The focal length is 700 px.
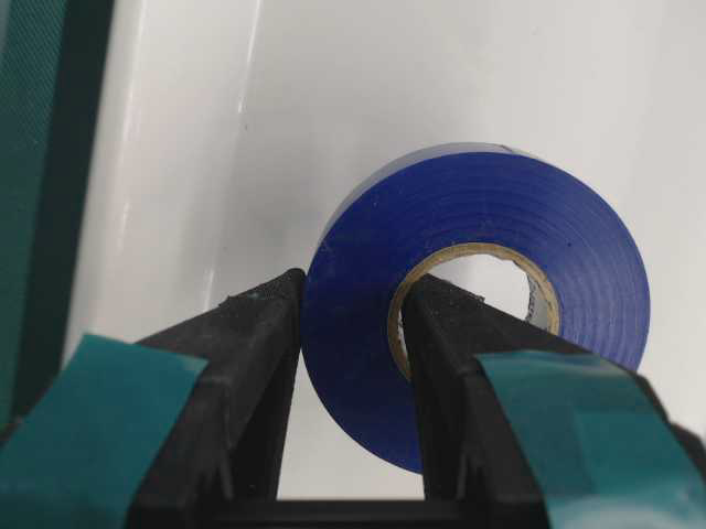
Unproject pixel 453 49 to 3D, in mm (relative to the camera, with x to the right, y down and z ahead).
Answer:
(32, -61, 204)

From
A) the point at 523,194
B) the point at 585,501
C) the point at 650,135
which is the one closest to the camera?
the point at 585,501

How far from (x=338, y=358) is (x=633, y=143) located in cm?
11.9

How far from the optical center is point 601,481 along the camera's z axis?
0.216 feet

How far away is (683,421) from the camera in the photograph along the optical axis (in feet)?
0.696

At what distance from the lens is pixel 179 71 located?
0.186 meters

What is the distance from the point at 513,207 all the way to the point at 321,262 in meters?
0.037

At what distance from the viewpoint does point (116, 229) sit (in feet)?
0.584

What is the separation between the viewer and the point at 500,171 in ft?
0.419

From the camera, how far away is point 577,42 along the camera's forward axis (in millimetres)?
201

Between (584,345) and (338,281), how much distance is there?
48 millimetres

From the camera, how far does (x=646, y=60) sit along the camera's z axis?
0.655 feet

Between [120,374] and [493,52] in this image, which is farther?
[493,52]

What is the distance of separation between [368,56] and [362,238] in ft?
0.305

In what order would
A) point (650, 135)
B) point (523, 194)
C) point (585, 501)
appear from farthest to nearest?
point (650, 135), point (523, 194), point (585, 501)

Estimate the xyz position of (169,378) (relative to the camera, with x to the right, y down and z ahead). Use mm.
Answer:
(-20, 14, 79)

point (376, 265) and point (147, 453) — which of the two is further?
point (376, 265)

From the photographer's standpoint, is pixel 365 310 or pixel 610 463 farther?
pixel 365 310

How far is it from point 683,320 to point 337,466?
11.5cm

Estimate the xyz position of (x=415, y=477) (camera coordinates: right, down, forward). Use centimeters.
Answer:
(2.3, 6.9, 22.1)

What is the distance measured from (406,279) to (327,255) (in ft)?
0.052

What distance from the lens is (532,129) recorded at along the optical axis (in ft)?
0.673

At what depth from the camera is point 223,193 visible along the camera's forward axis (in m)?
0.213
